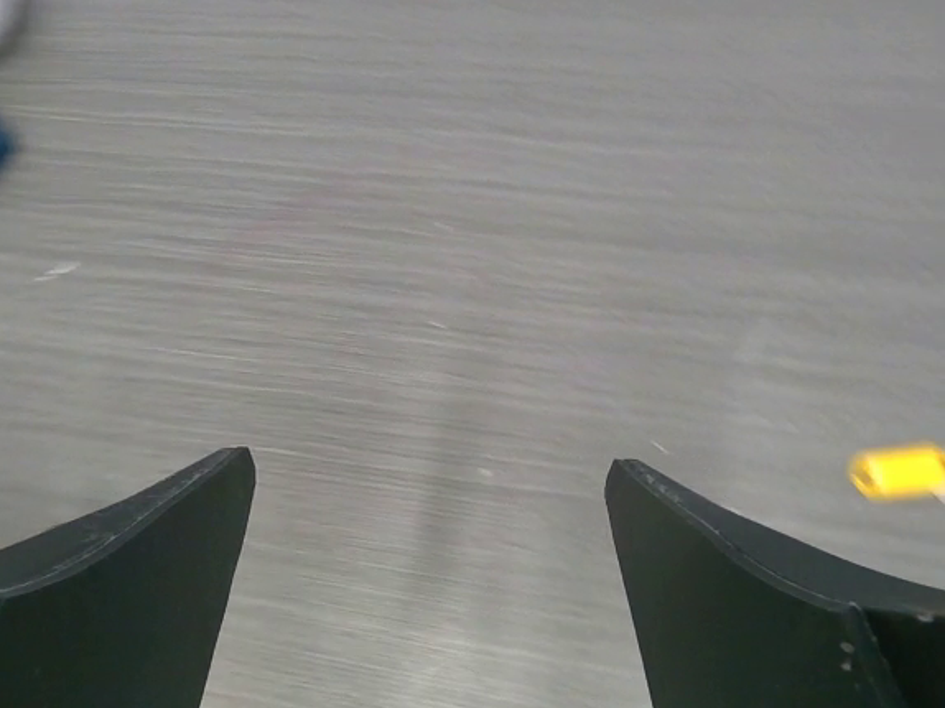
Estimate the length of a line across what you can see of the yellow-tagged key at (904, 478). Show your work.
Real size ≈ 2.6 cm
Edge pixels: (904, 447), (904, 498)
Apparent size = 498 − 447 = 51 px
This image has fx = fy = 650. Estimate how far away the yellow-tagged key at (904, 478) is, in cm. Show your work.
Distance = focal length × real size ÷ apparent size = 650 × 2.6 ÷ 51 = 33.1 cm
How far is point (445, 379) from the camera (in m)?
0.363
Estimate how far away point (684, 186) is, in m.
0.373
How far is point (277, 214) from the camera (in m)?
0.402
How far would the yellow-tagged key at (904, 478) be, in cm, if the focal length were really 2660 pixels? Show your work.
Distance = focal length × real size ÷ apparent size = 2660 × 2.6 ÷ 51 = 135.6 cm
